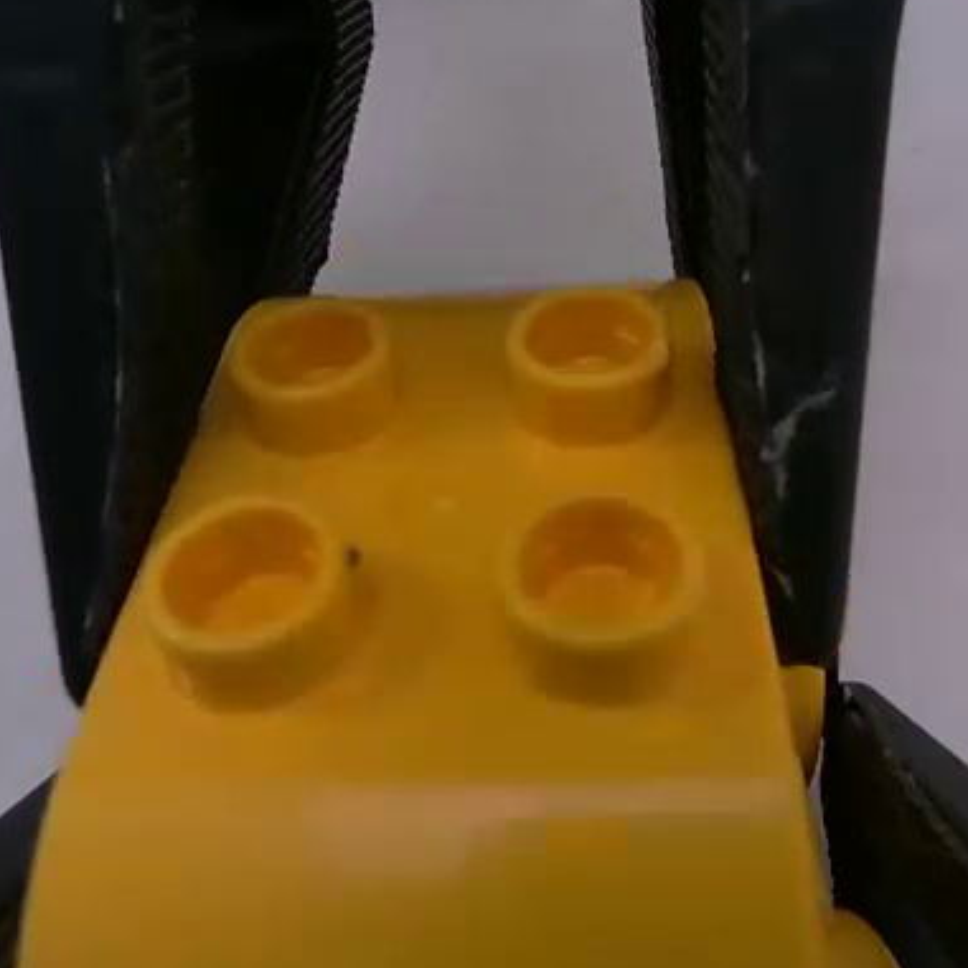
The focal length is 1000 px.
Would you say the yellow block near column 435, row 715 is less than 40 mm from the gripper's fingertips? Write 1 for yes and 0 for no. 0
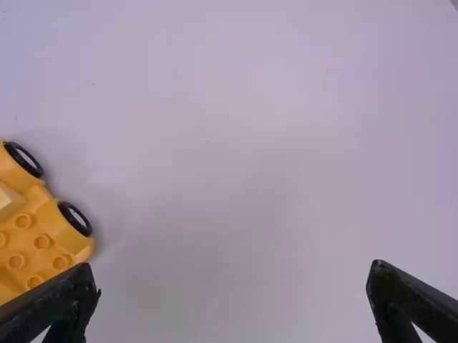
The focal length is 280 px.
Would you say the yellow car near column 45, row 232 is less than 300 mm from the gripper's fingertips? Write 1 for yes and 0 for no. 1
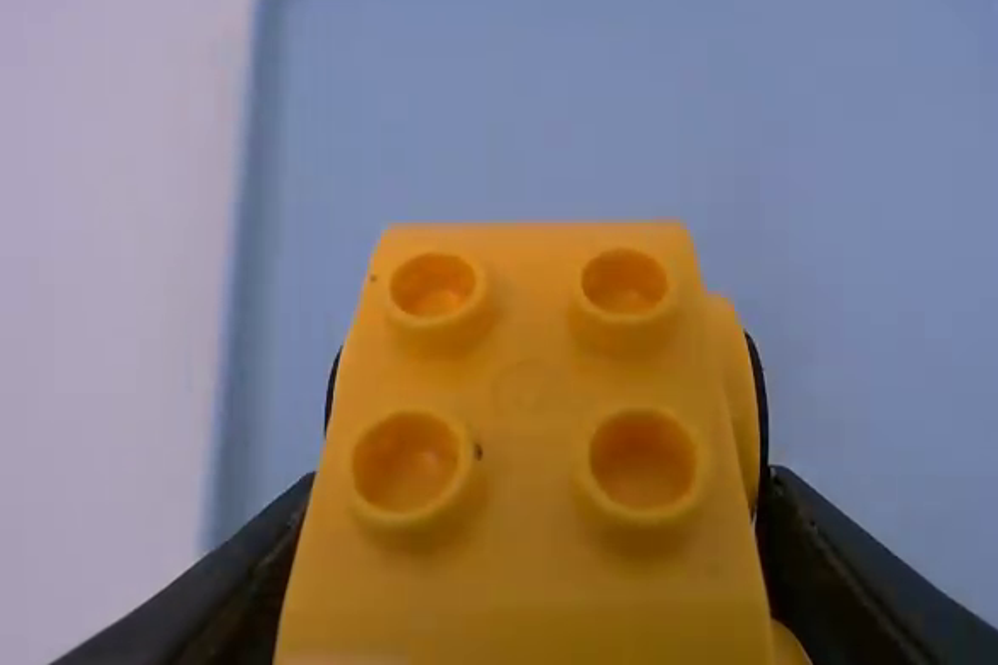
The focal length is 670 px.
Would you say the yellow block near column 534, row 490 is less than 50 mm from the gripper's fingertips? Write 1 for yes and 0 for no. 1
